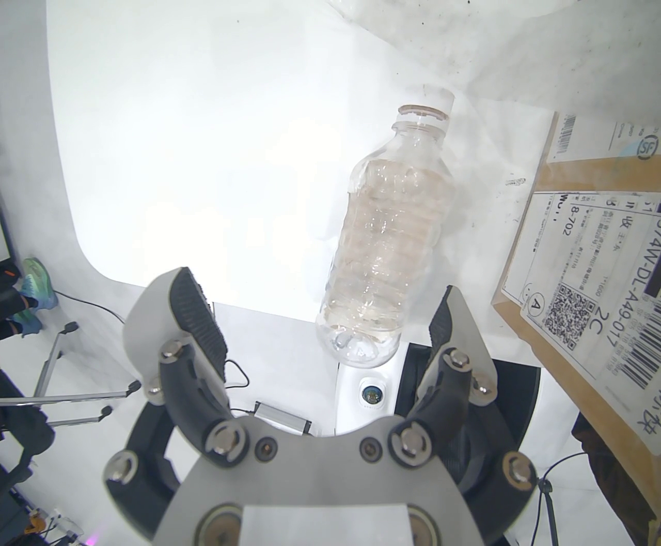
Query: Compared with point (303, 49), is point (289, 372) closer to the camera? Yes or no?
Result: No
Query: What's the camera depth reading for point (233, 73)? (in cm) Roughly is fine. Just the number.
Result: 18
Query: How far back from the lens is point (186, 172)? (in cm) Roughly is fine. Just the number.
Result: 22
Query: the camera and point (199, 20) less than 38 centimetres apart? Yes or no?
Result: Yes
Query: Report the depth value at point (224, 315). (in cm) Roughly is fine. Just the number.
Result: 107
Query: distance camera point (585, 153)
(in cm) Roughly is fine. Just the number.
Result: 12
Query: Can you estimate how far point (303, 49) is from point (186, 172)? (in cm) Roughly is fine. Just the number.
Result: 14
